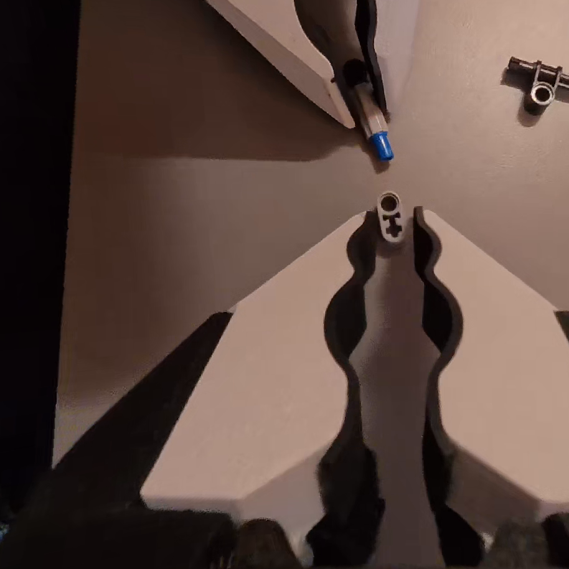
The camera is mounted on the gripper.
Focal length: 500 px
Point (471, 487) vs point (403, 124): is the first one nearer the camera? Answer yes or no.
=> yes
Point (528, 277) vs point (114, 246): is the first one nearer the camera? Answer yes or no.
=> yes
Point (467, 497) vs point (456, 314): is the first one nearer the camera? Answer yes or no.
=> yes
Give me the range from the camera to point (198, 312).
=> approximately 16.5 centimetres
how far is point (528, 277) from point (467, 497) in real life
=> approximately 9.5 centimetres
What distance is there between point (456, 314) and point (471, 487)?
=> approximately 3.3 centimetres
